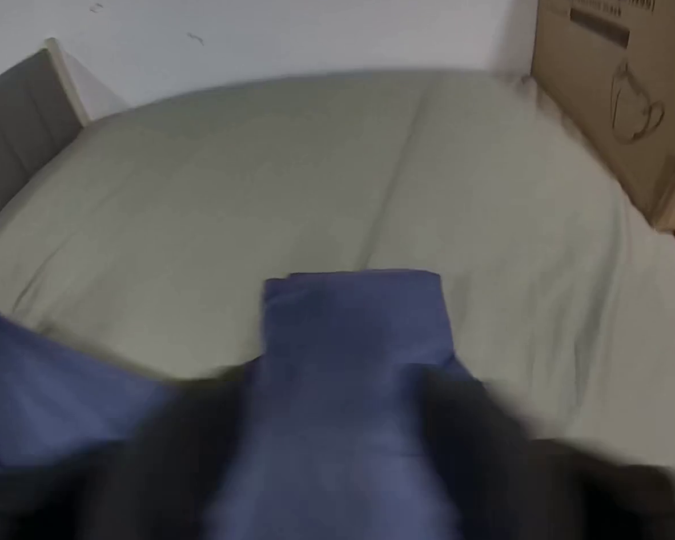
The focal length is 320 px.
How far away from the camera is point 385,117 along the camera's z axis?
0.531 meters

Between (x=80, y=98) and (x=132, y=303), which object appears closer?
(x=132, y=303)

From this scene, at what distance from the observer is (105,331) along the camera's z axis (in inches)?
11.98

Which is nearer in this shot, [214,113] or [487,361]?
[487,361]

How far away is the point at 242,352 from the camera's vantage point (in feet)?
0.915

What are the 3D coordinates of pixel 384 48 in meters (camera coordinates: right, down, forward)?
(0.125, -0.562, 0.693)

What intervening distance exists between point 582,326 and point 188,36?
1064 mm

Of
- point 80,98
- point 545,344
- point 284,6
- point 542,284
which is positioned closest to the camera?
point 545,344

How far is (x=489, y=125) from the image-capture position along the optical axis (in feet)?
1.593

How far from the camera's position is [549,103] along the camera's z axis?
1.778 feet

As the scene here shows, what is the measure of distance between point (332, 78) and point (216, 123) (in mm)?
316

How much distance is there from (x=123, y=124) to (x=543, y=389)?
3.612ft

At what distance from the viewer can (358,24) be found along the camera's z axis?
0.650m

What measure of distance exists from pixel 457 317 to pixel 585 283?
152 millimetres

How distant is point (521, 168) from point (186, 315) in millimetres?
469

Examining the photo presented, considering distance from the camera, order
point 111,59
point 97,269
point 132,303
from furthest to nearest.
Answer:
point 111,59
point 97,269
point 132,303

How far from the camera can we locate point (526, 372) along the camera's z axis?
235 mm

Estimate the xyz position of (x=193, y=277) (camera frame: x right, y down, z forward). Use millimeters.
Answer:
(-162, 10, 342)

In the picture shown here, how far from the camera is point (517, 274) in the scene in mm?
295

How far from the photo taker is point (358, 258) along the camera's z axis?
13.09 inches

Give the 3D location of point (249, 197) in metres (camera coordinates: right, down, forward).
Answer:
(-0.120, -0.097, 0.422)

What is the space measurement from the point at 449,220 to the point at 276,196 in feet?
0.727

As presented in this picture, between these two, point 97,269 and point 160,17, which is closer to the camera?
point 97,269
